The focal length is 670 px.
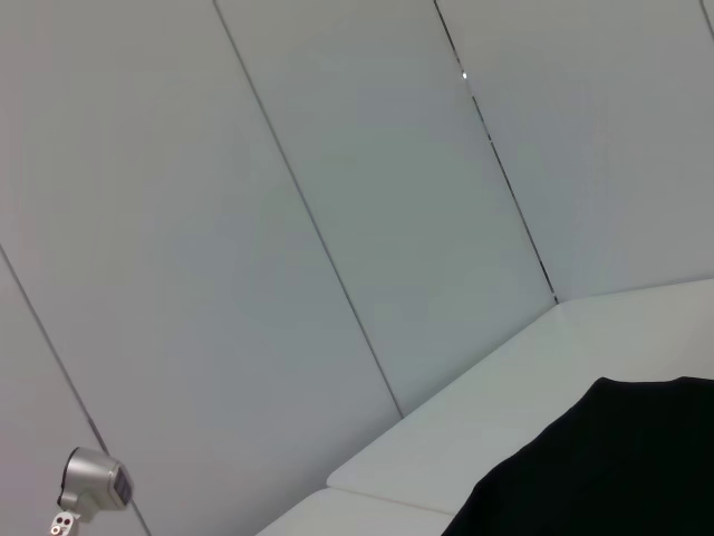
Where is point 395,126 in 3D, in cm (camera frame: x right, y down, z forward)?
(5.2, -23.4, 110.0)

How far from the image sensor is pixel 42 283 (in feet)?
2.740

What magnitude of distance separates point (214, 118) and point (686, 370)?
2.253 ft

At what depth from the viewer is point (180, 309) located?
913 millimetres

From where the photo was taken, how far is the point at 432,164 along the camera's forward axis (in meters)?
1.133

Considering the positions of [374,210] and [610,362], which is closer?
[610,362]

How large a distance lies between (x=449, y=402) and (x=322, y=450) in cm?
20.2

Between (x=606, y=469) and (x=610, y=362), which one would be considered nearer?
(x=606, y=469)

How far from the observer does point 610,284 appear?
116.1 centimetres

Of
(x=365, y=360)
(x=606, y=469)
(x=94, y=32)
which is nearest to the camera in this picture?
(x=606, y=469)

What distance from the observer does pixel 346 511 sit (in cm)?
82.3

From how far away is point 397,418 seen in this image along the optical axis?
42.11 inches

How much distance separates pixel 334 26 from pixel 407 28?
0.452 feet

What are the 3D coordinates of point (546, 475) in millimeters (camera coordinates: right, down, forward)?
(181, 203, 673)

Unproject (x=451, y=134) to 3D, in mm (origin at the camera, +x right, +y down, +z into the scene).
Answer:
(150, -232, 1155)

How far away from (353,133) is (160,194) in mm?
318

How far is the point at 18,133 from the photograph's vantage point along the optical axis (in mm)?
831

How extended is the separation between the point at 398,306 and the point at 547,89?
16.36 inches

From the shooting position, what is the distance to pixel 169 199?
3.003ft

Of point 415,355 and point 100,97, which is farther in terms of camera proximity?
point 415,355

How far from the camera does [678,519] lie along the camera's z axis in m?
0.530

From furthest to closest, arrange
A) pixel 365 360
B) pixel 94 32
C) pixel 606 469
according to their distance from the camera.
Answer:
pixel 365 360, pixel 94 32, pixel 606 469

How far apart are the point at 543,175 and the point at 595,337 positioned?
29.9cm
